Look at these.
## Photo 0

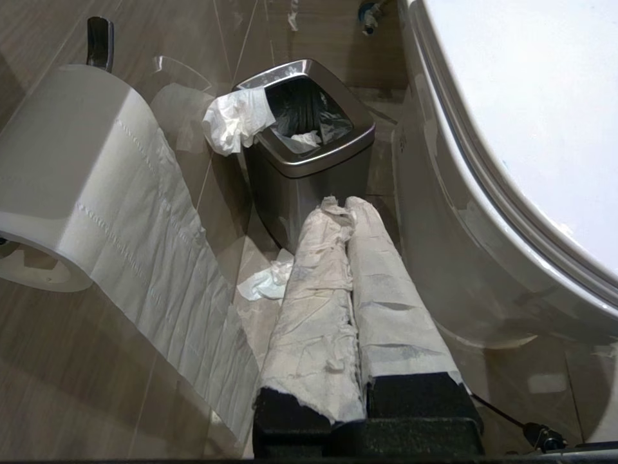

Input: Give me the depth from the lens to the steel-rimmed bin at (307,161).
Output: 604 millimetres.
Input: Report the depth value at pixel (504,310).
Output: 523 millimetres.
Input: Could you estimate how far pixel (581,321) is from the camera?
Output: 377 millimetres.
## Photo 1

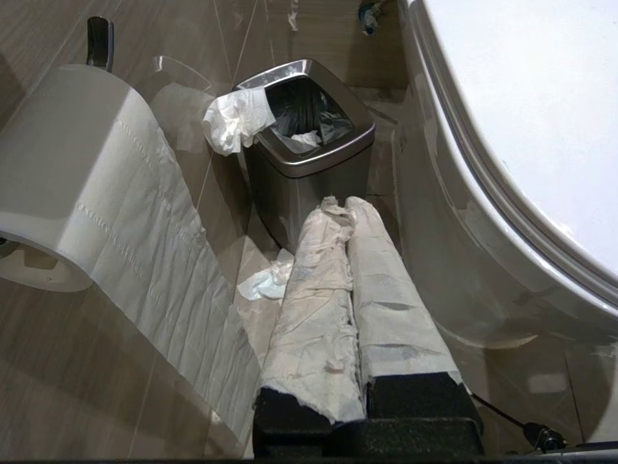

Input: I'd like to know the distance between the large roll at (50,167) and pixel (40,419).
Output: 210 millimetres.
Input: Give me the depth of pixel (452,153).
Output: 451 millimetres.
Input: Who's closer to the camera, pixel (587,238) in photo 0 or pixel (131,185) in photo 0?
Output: Pixel (131,185) in photo 0.
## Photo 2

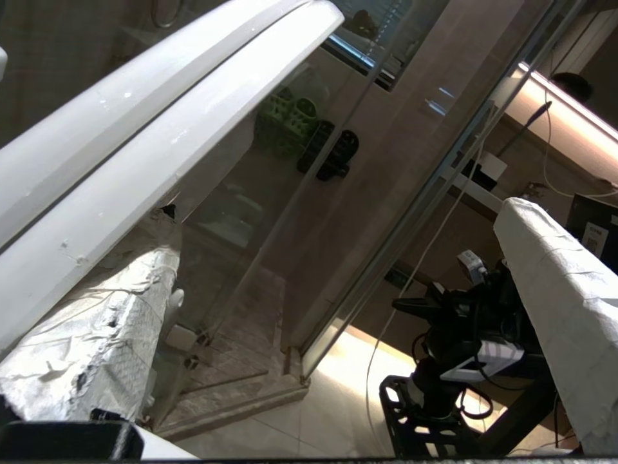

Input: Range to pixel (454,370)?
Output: 657 millimetres.
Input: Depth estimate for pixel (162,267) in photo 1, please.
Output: 261 millimetres.
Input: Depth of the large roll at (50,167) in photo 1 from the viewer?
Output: 183 millimetres.
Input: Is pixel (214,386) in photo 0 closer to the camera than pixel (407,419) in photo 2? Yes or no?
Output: Yes.
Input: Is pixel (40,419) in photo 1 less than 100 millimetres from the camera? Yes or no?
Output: No.
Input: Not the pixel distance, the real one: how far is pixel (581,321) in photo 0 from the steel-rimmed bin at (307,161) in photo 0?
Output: 382 millimetres.
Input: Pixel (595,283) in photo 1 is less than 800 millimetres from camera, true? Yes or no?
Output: Yes.
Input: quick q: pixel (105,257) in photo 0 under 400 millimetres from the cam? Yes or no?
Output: Yes.
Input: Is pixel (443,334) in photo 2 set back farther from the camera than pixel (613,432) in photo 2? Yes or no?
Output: Yes.
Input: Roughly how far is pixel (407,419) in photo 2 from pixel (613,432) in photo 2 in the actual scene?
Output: 711 millimetres.
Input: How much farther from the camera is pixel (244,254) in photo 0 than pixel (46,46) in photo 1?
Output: 595 millimetres.
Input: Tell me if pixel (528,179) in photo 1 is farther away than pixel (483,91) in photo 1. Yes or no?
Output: No.
